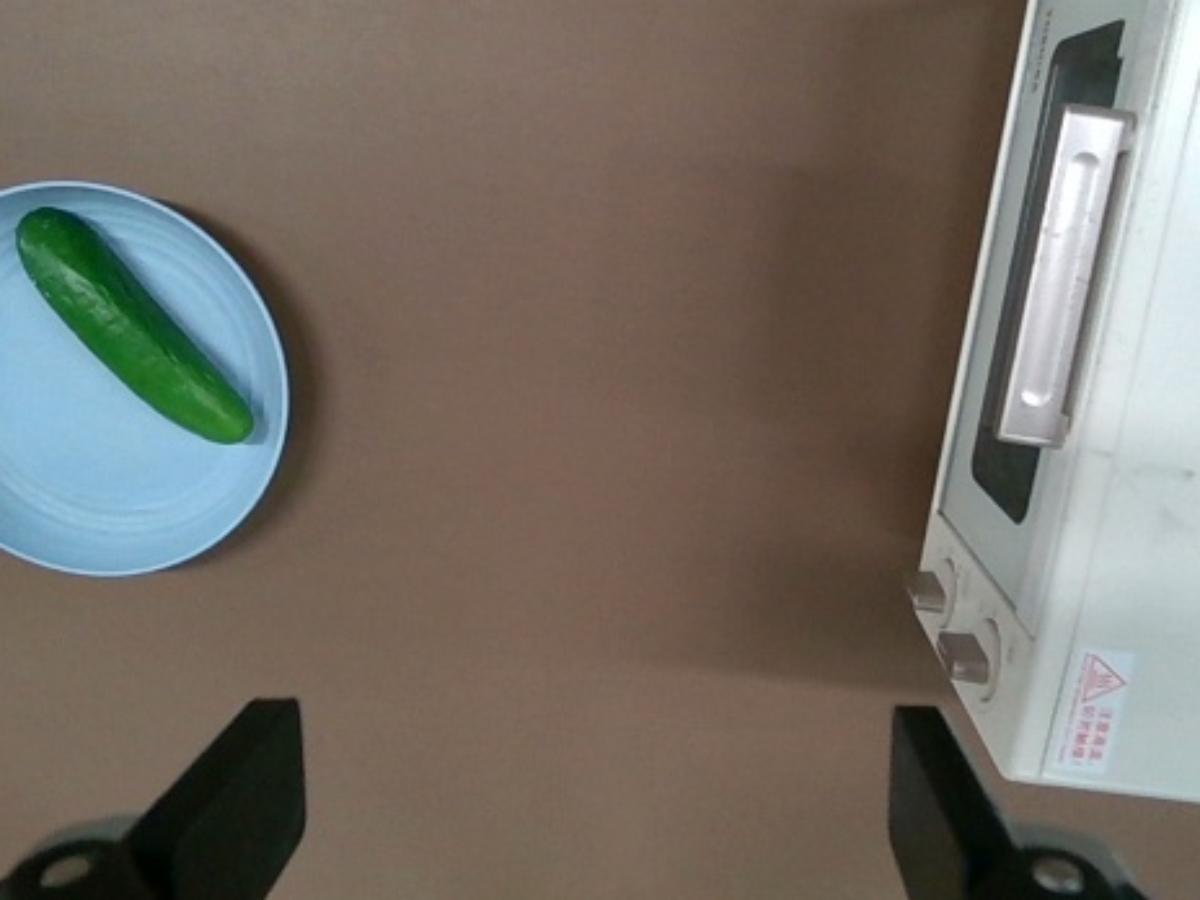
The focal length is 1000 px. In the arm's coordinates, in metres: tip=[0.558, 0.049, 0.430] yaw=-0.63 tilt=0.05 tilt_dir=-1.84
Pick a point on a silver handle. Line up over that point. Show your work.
Silver handle: at (1095, 135)
Spot straight below the gripper: (653, 327)
Error right in the image ~ 0.173 m
Error up in the image ~ 0.097 m
Image right, in the arm's axes = (cos(yaw), sin(yaw)) = (cos(-0.63), sin(-0.63)) = (0.808, -0.589)
Image up, in the arm's axes = (-sin(yaw), cos(yaw)) = (0.589, 0.808)
Move = error right * image right + error up * image up = 0.173 * (0.808, -0.589) + 0.097 * (0.589, 0.808) = (0.197, -0.024) m
Goal = tip + move = (0.558, 0.049) + (0.197, -0.024) = (0.755, 0.025) m
Distance to move = sqrt(0.197**2 + (-0.024)**2) = 0.198 m
Lined up before the move (within 0.02 m)? 0.198 >= 0.02, so no
